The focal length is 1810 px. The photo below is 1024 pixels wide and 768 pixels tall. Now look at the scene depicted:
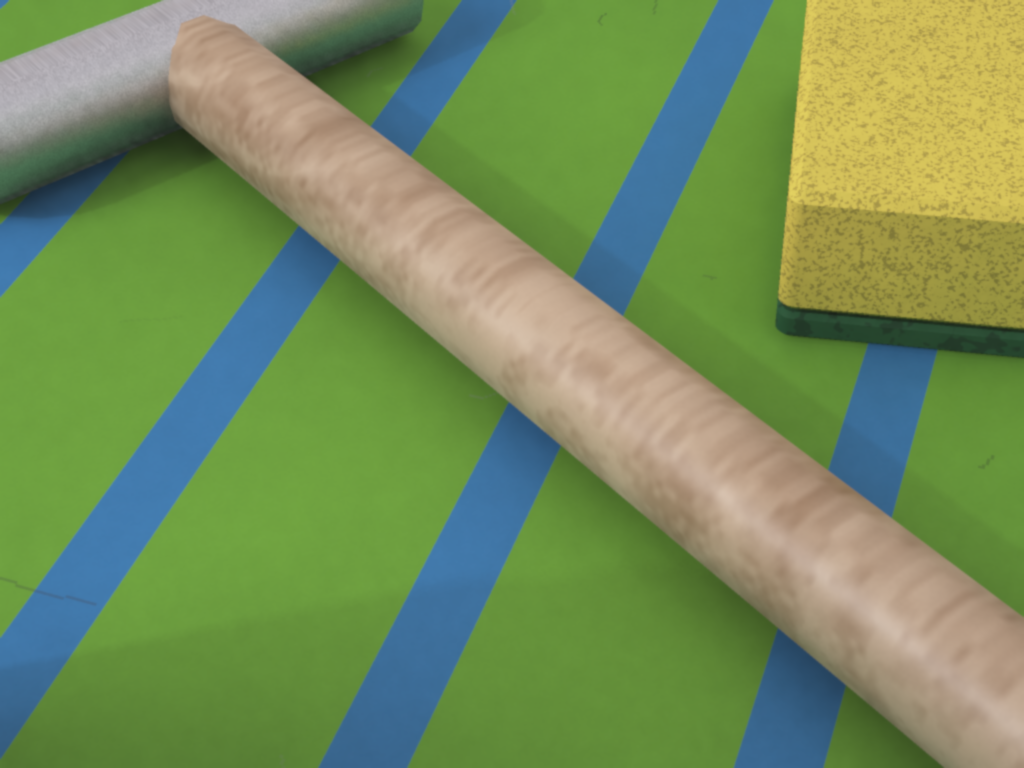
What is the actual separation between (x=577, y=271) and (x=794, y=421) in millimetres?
59

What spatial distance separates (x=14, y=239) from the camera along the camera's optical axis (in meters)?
0.37

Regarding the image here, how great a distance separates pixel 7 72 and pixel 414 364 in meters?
0.11

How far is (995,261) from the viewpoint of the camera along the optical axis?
12.87 inches

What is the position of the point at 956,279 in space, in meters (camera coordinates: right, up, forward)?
(0.081, 0.019, 0.331)

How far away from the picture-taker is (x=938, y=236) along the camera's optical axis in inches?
12.81

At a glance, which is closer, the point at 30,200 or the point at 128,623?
the point at 128,623

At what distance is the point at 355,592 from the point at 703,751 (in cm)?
6.4

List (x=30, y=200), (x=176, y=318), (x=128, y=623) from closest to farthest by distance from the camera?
(x=128, y=623) → (x=176, y=318) → (x=30, y=200)

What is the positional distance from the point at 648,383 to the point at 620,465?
1.4cm

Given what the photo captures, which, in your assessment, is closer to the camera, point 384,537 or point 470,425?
point 384,537

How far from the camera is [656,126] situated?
0.40 metres

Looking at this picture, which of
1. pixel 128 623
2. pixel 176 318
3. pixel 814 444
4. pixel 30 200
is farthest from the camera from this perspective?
pixel 30 200

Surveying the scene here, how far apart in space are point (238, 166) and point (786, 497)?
14.9 cm

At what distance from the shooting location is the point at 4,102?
0.37 m

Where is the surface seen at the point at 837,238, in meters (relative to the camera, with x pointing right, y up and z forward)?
(0.059, 0.026, 0.329)

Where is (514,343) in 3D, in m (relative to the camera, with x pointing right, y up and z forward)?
(0.000, 0.007, 0.316)

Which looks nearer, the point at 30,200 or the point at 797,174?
the point at 797,174

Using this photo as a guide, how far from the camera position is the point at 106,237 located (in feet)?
1.23

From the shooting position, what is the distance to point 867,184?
1.071 ft

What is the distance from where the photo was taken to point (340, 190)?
0.35 m

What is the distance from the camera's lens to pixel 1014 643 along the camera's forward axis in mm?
258

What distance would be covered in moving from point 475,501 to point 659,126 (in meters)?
0.12
